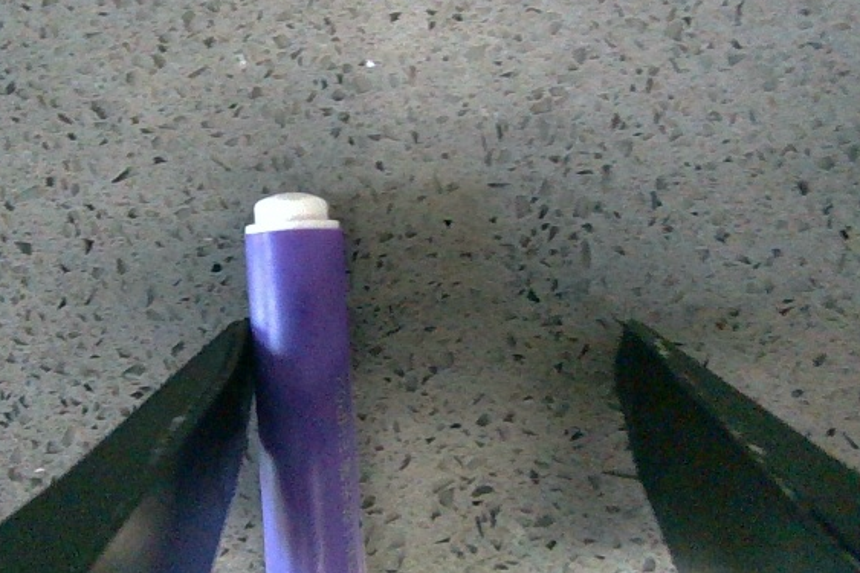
(1) From the wrist camera's point of view, how high or low is the purple pen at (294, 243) relative to the gripper's aim?
A. up 20 mm B. down 20 mm
Solution: A.
(2) Is the purple pen left or right of the gripper, and by how much?
A. left 21 mm B. right 21 mm
Solution: A.
(3) Along the viewing direction, how far away is the purple pen?
A. 91 mm B. 43 mm
Solution: A.
